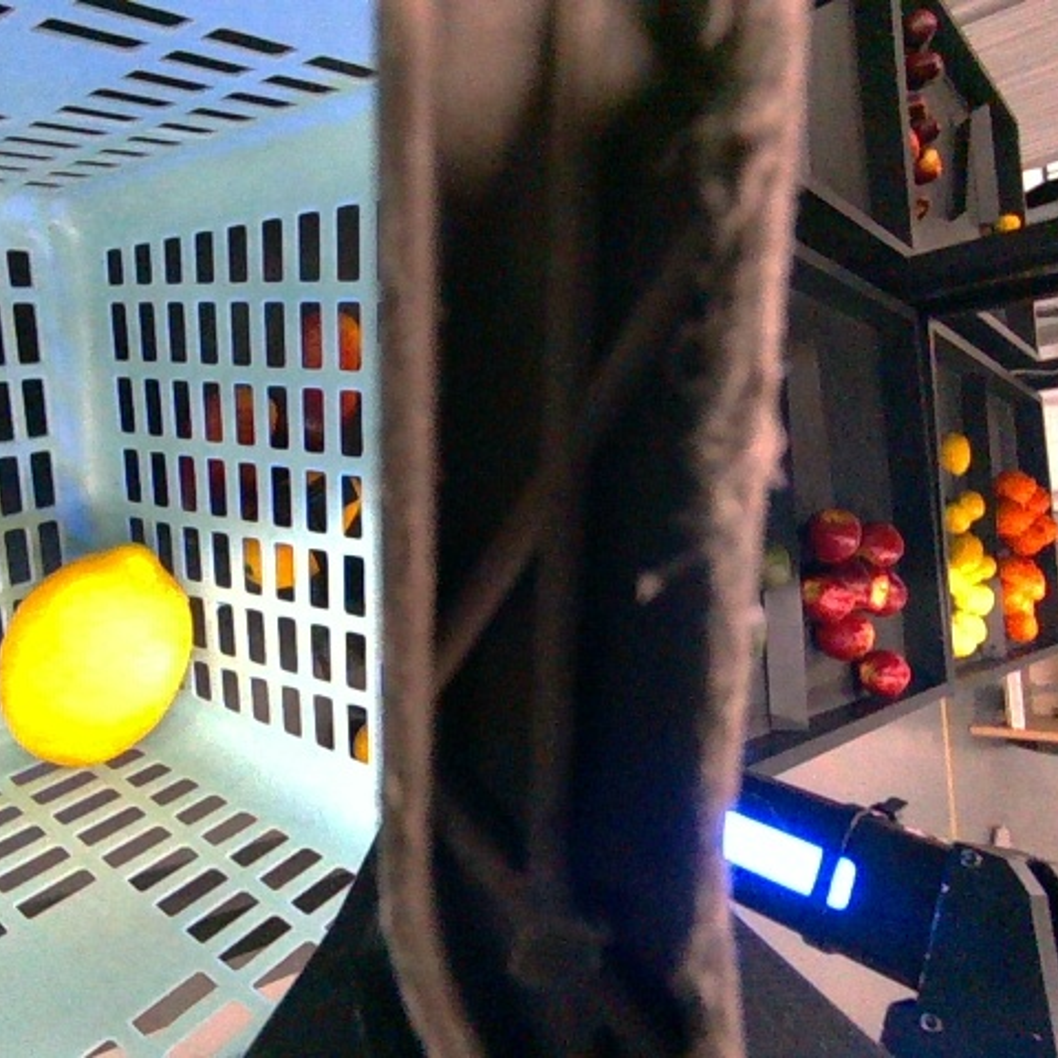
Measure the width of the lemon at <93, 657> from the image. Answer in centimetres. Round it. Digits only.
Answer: 8
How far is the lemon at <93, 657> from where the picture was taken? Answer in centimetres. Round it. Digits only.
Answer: 30
